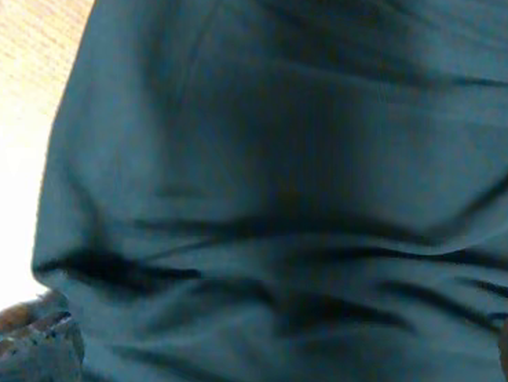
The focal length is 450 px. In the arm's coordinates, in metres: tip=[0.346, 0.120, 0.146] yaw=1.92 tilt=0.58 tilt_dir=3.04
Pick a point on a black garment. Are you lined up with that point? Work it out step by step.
Black garment: pixel (369, 122)
Spot straight below the gripper: (211, 253)
Error right in the image ≈ 0.093 m
Error up in the image ≈ 0.078 m
Image right, in the arm's axes = (cos(yaw), sin(yaw)) = (cos(1.92), sin(1.92)) = (-0.342, 0.940)
Image up, in the arm's axes = (-sin(yaw), cos(yaw)) = (-0.940, -0.342)
Move = error right × image right + error up × image up = 0.093 × (-0.342, 0.940) + 0.078 × (-0.940, -0.342) = (-0.105, 0.061) m
Goal = tip + move = (0.346, 0.120) + (-0.105, 0.061) = (0.241, 0.181) m
Length of the move = √((-0.105)² + 0.061²) = 0.121 m
Lined up (within 0.02 m)? 0.121 ≥ 0.02, so no
